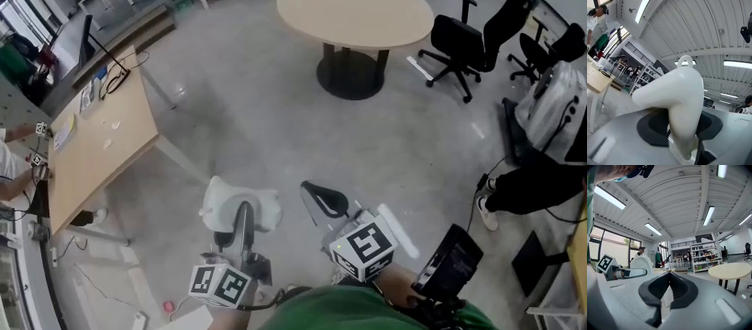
From the camera's point of view, is the point at column 689, row 114 or the point at column 673, row 43 farther away?
Options: the point at column 673, row 43 | the point at column 689, row 114
the point at column 673, row 43
Depth reading at the point at column 652, row 45?
Options: 1.65 m | 2.99 m | 0.91 m | 0.50 m
2.99 m
In this picture, how far from the camera is the point at column 682, row 30?
Options: 0.82 m | 0.51 m | 1.32 m
1.32 m
hey which is further back, the point at column 716, row 64 or the point at column 669, row 43
Options: the point at column 669, row 43 | the point at column 716, row 64
the point at column 669, row 43
How far does the camera sit from the point at column 698, row 33?
Options: 1.15 m | 0.76 m | 1.75 m
1.15 m
how far the point at column 652, row 45 from the point at column 669, row 43
Options: 3.24 m | 2.07 m | 1.33 m | 0.85 m
1.33 m
how far apart the point at column 689, row 114 and the point at column 716, row 64
Options: 8.79 m | 16.02 m | 2.65 m | 4.82 m
2.65 m
